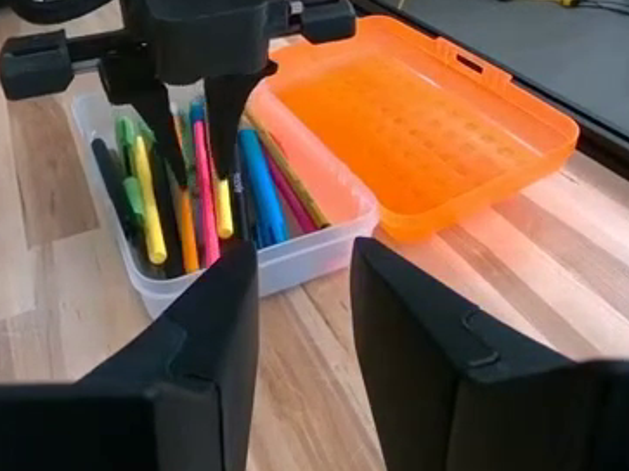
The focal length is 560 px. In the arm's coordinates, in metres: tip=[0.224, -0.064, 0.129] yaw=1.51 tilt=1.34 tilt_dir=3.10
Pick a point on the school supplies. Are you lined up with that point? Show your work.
School supplies: pixel (188, 234)
Going straight down, the gripper lands: below the image
Gap right in the image ≈ -0.053 m
Gap up in the image ≈ 0.155 m
Image right, in the arm's axes = (cos(yaw), sin(yaw)) = (cos(1.51), sin(1.51)) = (0.061, 0.998)
Image up, in the arm's axes = (-sin(yaw), cos(yaw)) = (-0.998, 0.061)
Move = gap right * image right + gap up * image up = -0.053 * (0.061, 0.998) + 0.155 * (-0.998, 0.061) = (-0.158, -0.043) m
New position = tip + move = (0.224, -0.064) + (-0.158, -0.043) = (0.066, -0.107) m
Distance to move = sqrt((-0.158)^2 + (-0.043)^2) = 0.164 m
Lined up (within 0.02 m)? 0.164 >= 0.02, so no
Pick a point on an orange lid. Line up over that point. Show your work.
Orange lid: pixel (420, 137)
Going straight down, the gripper lands: below the image
Gap right in the image ≈ 0.098 m
Gap up in the image ≈ 0.249 m
Image right, in the arm's axes = (cos(yaw), sin(yaw)) = (cos(1.51), sin(1.51)) = (0.061, 0.998)
Image up, in the arm's axes = (-sin(yaw), cos(yaw)) = (-0.998, 0.061)
Move = gap right * image right + gap up * image up = 0.098 * (0.061, 0.998) + 0.249 * (-0.998, 0.061) = (-0.243, 0.113) m
New position = tip + move = (0.224, -0.064) + (-0.243, 0.113) = (-0.019, 0.049) m
Distance to move = sqrt((-0.243)^2 + 0.113^2) = 0.268 m
Lined up before the move (within 0.02 m)? 0.268 >= 0.02, so no
